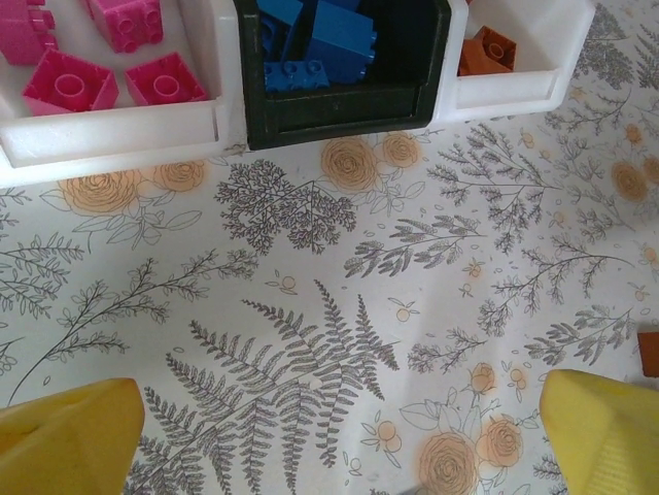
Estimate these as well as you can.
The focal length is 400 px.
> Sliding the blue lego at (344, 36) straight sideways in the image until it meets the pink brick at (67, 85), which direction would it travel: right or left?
left
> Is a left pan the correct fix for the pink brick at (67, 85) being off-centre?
yes
